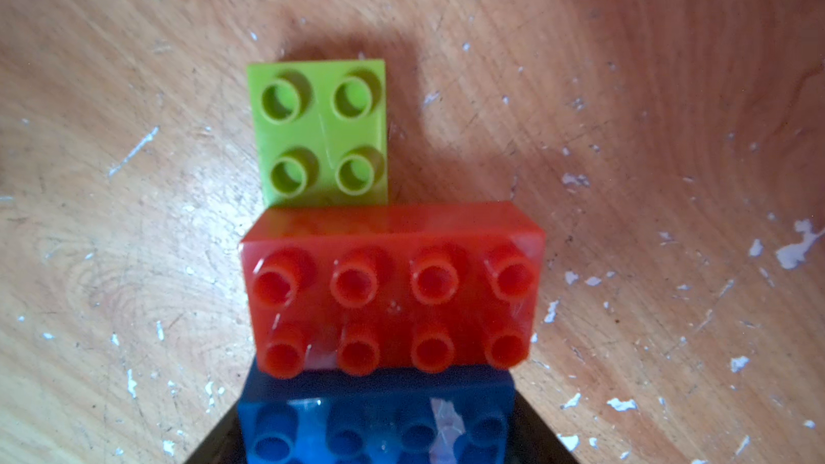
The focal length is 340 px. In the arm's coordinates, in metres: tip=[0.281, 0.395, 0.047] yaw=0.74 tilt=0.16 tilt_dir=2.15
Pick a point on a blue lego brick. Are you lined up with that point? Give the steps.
Blue lego brick: at (424, 411)
Going straight down, the gripper lands at: (384, 409)
Offset right in the picture ≈ 0.008 m
Offset up in the picture ≈ 0.015 m
Picture right, in the arm's axes = (cos(yaw), sin(yaw)) = (cos(0.74), sin(0.74)) = (0.738, 0.674)
Picture up, in the arm's axes = (-sin(yaw), cos(yaw)) = (-0.674, 0.738)
Move = offset right · picture right + offset up · picture up = 0.008 · (0.738, 0.674) + 0.015 · (-0.674, 0.738) = (-0.004, 0.016) m
New position = tip + move = (0.281, 0.395) + (-0.004, 0.016) = (0.277, 0.411) m
Length of the move = √((-0.004)² + 0.016²) = 0.016 m
Lined up (within 0.02 m)? 0.016 < 0.02, so yes
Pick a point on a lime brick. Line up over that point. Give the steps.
Lime brick: at (318, 102)
Going straight down, the gripper lands at: (384, 409)
Offset right in the picture ≈ -0.016 m
Offset up in the picture ≈ 0.076 m
Picture right, in the arm's axes = (cos(yaw), sin(yaw)) = (cos(0.74), sin(0.74)) = (0.738, 0.674)
Picture up, in the arm's axes = (-sin(yaw), cos(yaw)) = (-0.674, 0.738)
Move = offset right · picture right + offset up · picture up = -0.016 · (0.738, 0.674) + 0.076 · (-0.674, 0.738) = (-0.063, 0.045) m
New position = tip + move = (0.281, 0.395) + (-0.063, 0.045) = (0.218, 0.440) m
Length of the move = √((-0.063)² + 0.045²) = 0.077 m
Already lined up (within 0.02 m)? 0.077 ≥ 0.02, so no
